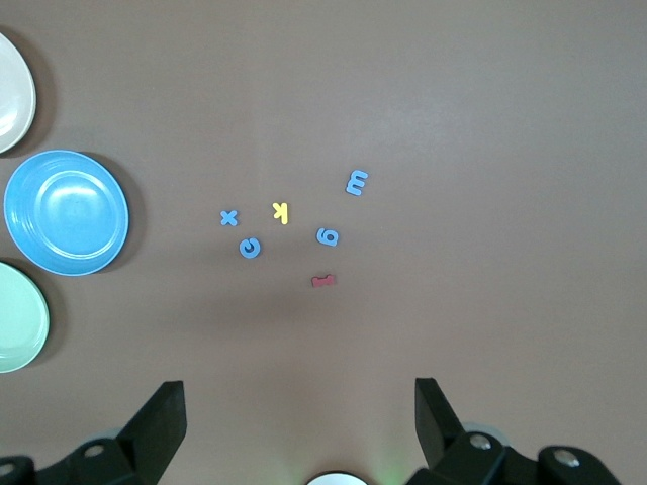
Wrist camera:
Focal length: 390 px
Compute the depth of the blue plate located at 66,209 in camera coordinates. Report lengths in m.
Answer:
Around 0.627 meters.
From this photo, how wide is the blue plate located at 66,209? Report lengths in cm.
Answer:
Around 20.1 centimeters.
